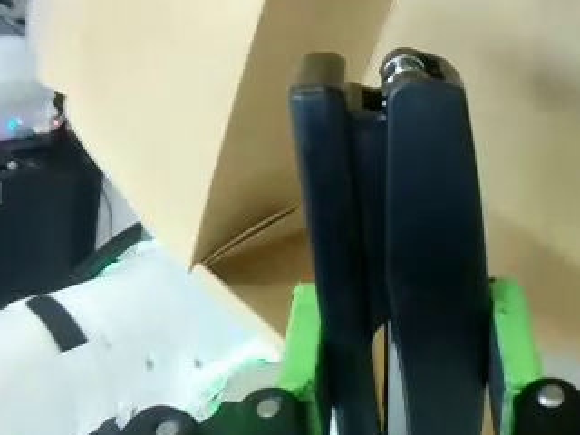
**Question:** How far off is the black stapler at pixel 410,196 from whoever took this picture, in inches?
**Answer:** around 4.6 in

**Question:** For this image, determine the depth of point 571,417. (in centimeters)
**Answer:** around 9.8 cm

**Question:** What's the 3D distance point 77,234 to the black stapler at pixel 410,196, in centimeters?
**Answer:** around 216.8 cm

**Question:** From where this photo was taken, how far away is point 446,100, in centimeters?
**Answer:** around 11.5 cm

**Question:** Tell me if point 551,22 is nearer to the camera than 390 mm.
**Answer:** yes

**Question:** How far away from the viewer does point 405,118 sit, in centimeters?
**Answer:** around 11.5 cm

